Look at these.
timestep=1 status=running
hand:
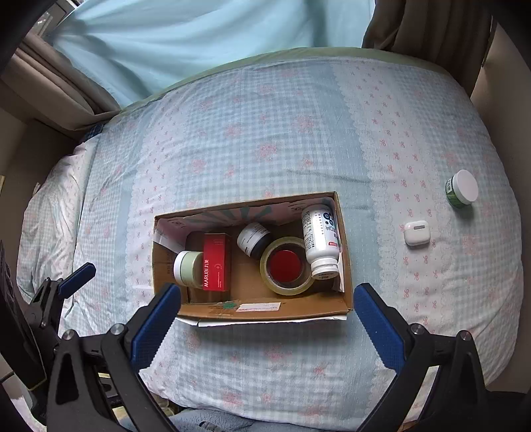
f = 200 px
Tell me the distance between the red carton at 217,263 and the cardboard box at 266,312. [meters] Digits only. 0.129
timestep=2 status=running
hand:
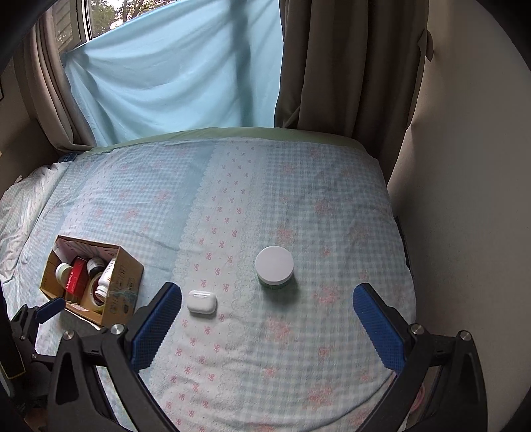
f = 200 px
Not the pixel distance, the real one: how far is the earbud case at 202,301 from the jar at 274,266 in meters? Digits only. 0.151
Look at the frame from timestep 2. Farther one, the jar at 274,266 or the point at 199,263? point at 199,263
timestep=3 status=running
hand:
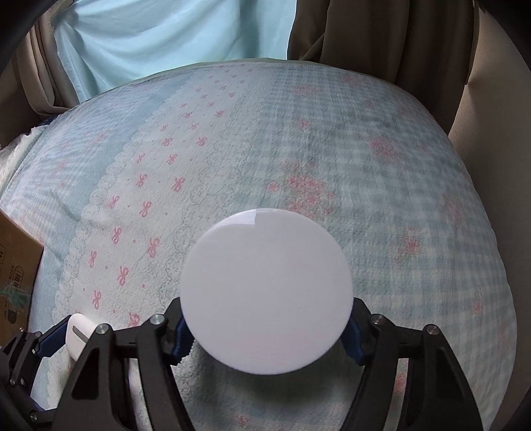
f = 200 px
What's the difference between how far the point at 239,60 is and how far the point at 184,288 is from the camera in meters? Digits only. 0.302
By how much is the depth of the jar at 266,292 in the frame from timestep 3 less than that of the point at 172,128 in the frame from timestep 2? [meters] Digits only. 0.851
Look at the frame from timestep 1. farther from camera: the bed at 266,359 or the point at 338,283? bed at 266,359
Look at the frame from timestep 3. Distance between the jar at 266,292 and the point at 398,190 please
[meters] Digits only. 0.158
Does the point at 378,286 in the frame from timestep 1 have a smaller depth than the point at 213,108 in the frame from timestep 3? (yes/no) no
